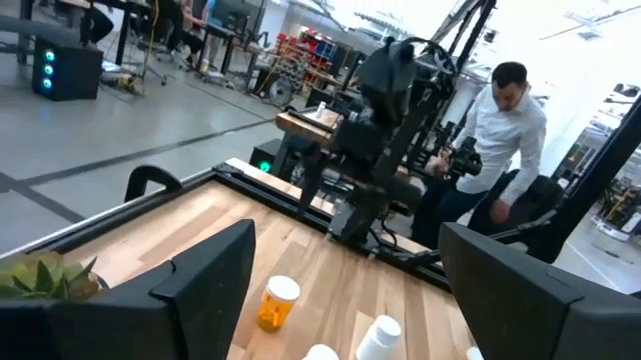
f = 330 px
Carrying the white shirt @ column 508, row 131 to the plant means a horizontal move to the left in the frame.
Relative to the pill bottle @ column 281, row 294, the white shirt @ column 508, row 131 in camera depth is farther.
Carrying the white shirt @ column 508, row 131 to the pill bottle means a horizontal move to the left in the frame.
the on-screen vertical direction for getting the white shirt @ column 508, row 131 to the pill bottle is down
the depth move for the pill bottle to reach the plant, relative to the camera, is closer
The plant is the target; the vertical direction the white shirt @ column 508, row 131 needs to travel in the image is down.
